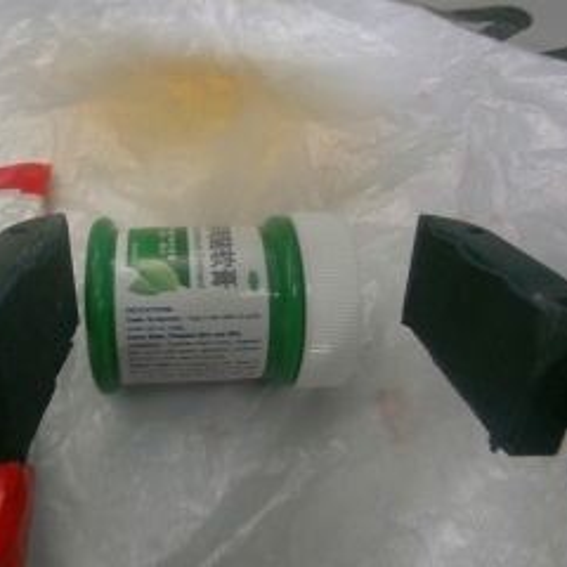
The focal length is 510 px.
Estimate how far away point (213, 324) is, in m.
0.104
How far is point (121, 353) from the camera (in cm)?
10.5
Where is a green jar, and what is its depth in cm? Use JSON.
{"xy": [223, 301], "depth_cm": 10.4}
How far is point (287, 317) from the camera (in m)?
0.104
